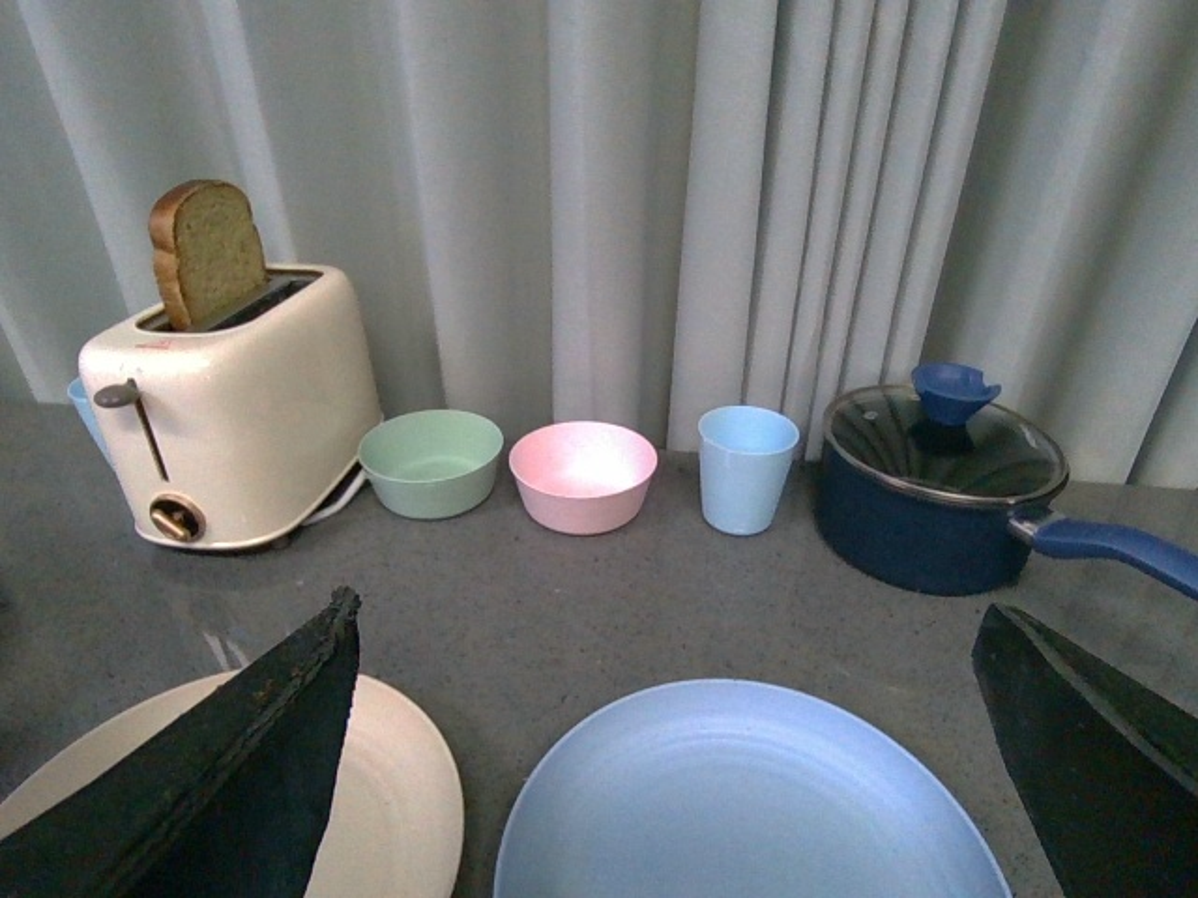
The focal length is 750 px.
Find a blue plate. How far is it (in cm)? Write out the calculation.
Position in the image: (751, 794)
Endpoints: (523, 788), (946, 788)
Size in pixels = 946 - 523 = 423 px
Actual size: about 20.6 cm
Distance = focal length * actual size / size in pixels = 750 * 20.6 / 423 = 36.5 cm
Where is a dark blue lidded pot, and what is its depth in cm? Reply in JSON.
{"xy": [948, 477], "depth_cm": 49.6}
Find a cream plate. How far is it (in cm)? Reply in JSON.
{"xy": [403, 794], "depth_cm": 36.6}
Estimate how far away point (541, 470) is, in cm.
62.9
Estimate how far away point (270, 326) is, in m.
0.52
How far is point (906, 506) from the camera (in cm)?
49.8
